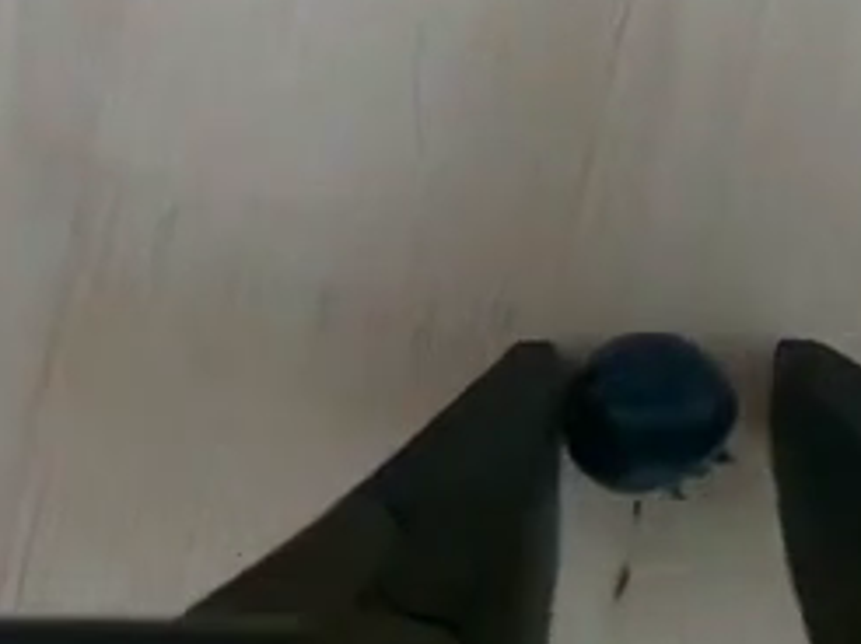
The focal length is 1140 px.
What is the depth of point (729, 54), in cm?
10.3
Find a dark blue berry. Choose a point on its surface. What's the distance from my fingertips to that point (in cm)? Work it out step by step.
Where the fingertips would meet: at (636, 388), depth ≈ 11.0 cm
Dark blue berry: at (649, 411), depth ≈ 9.7 cm
Forward = object depth - fingertip depth = 9.7 - 11.0 = -1.3 cm
Right of the fingertips ≈ 0.0 cm
Down from the fingertips ≈ 0.0 cm
Straight-line distance = √(forward² + right² + down²) = √((-1.3)² + 0.0² + 0.0²) = 1.3 cm
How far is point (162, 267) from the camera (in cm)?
10.4
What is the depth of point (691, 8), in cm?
10.3
